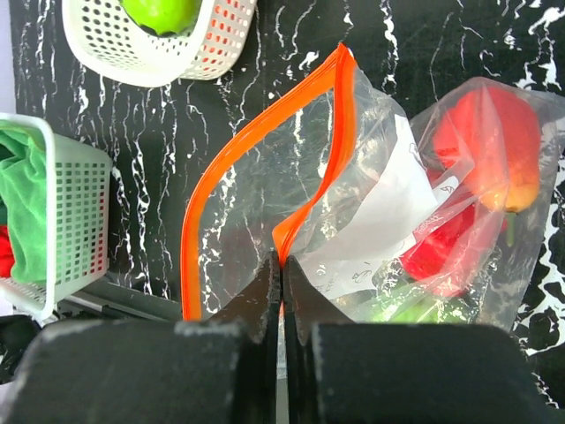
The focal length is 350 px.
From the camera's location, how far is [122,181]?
0.508m

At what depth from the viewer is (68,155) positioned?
0.436 m

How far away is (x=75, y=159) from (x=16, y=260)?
171mm

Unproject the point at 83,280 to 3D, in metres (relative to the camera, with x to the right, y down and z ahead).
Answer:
(-0.290, 0.093, 0.491)

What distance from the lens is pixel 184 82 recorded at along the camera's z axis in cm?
42.8

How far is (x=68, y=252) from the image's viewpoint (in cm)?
45.6

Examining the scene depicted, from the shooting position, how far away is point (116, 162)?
512mm

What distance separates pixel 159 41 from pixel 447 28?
0.337 meters

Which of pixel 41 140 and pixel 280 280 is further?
pixel 41 140

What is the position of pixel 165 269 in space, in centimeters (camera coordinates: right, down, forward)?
(-16.5, 7.4, 47.3)

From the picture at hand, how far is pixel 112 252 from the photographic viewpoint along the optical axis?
536mm

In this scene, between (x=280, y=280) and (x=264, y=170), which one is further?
(x=264, y=170)

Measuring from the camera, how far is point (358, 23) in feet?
1.020

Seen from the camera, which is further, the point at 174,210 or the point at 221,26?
the point at 174,210

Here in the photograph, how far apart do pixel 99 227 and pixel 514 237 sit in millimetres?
511

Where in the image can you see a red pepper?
(485, 146)

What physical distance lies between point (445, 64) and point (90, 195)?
18.14 inches

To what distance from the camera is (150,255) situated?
488mm
